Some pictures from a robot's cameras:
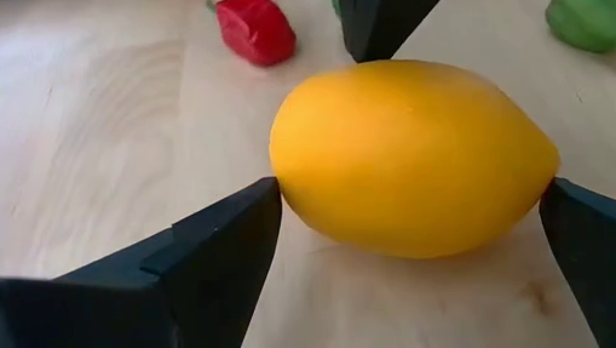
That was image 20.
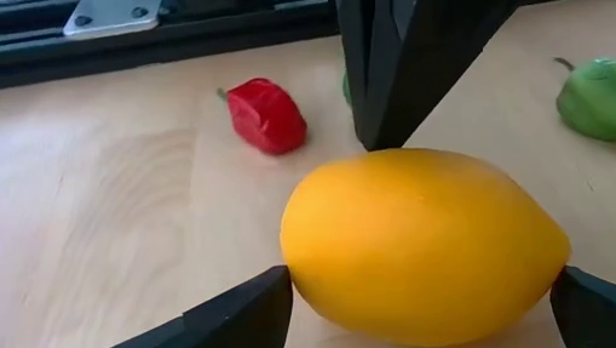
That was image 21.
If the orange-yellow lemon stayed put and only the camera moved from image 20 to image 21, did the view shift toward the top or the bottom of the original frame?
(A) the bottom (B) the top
(B)
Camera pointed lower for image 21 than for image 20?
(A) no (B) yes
(A)
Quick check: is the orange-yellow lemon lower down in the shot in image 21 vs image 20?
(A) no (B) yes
(B)
